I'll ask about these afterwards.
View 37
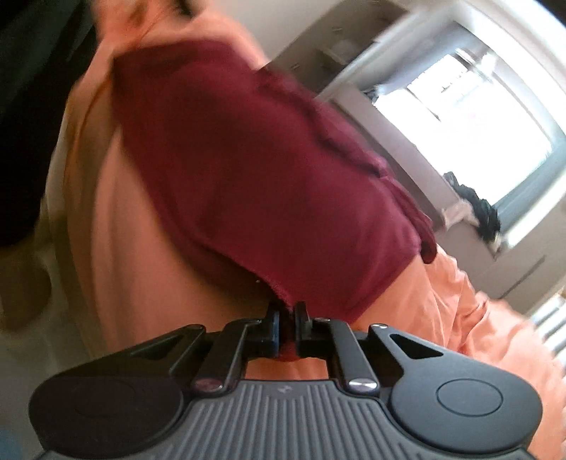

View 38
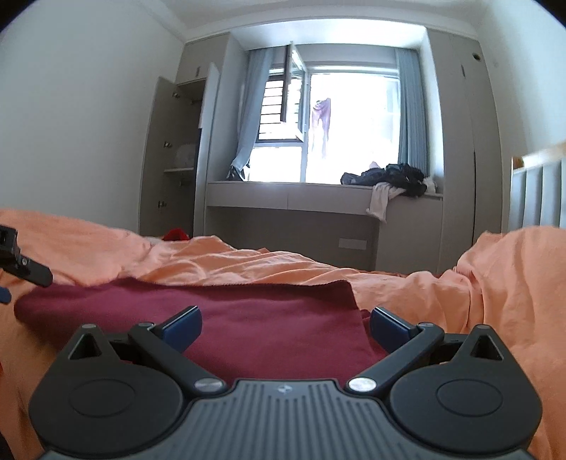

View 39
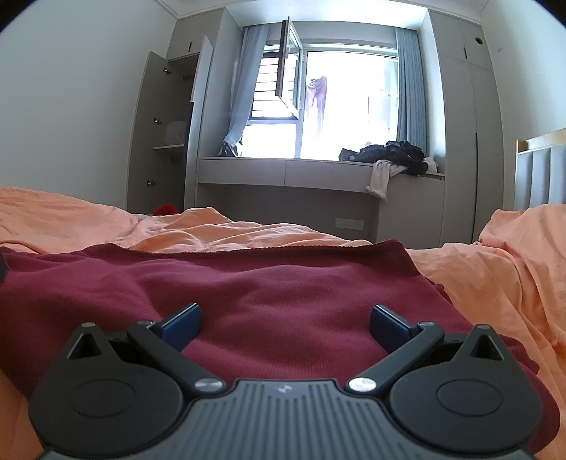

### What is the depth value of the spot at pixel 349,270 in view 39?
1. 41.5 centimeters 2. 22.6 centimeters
2

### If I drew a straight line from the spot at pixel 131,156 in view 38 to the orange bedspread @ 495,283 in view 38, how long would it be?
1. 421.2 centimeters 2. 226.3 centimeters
2

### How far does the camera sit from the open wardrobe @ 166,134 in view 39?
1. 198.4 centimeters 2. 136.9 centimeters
1

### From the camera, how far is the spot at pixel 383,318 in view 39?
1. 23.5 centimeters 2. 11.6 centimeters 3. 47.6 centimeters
2

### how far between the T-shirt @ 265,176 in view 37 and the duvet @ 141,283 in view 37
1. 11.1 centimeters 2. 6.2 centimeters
1

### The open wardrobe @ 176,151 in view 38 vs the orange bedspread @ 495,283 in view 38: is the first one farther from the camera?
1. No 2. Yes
2

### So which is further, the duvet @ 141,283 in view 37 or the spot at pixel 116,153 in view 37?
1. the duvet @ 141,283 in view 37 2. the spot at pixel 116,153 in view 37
2

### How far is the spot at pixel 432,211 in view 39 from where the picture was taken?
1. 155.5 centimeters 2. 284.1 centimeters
1

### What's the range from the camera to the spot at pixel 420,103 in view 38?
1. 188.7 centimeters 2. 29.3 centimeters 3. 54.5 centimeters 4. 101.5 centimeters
1

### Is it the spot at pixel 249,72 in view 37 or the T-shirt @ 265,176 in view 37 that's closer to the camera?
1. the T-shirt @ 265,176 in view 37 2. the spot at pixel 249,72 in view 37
1

